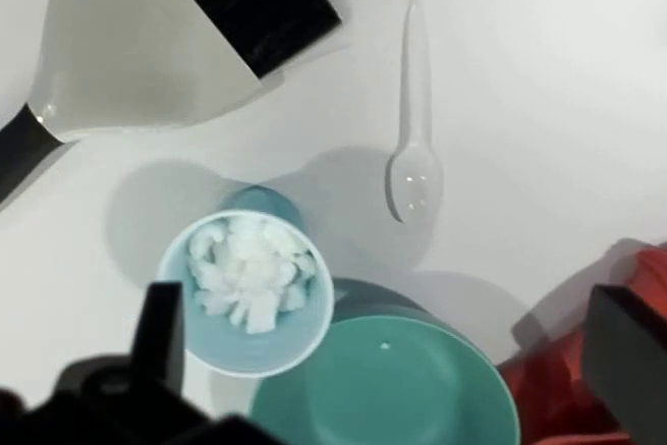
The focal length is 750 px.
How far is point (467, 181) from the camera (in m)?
0.494
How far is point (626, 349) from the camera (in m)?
0.142
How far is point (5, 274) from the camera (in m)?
0.541
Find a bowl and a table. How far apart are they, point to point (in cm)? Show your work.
Bowl: pixel (399, 399), depth: about 53.8 cm
Table: pixel (603, 114), depth: about 47.3 cm
Gap in the image plane: about 22.7 cm
Depth gap = 53.8 - 47.3 = 6.5 cm
Straight-line distance = sqrt(gap in the image plane^2 + depth gap^2) = sqrt(22.7^2 + 6.5^2) = 23.6 cm
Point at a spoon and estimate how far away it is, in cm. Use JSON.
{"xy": [415, 114], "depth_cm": 48.4}
